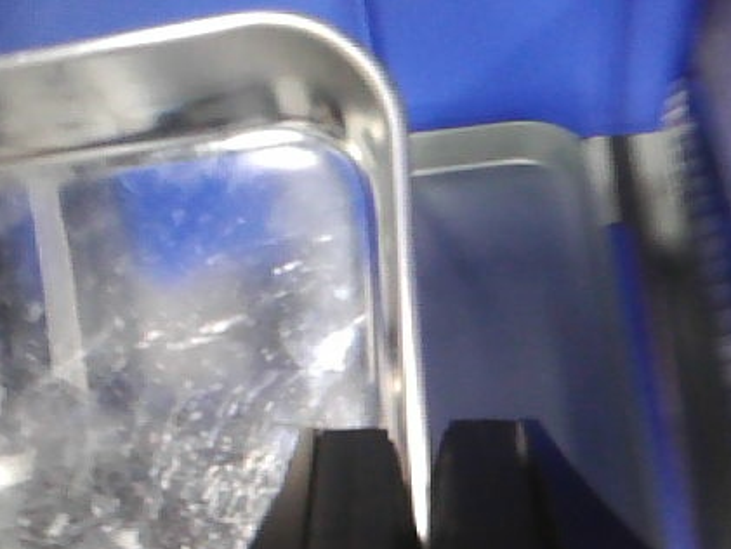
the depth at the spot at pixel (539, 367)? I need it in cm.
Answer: 31
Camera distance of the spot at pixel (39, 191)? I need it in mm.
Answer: 252
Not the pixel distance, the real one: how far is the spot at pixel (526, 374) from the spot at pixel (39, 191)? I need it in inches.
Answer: 7
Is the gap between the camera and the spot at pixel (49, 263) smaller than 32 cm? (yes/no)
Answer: yes
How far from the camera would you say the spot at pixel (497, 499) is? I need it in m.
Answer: 0.09
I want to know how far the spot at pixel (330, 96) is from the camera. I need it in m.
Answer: 0.22
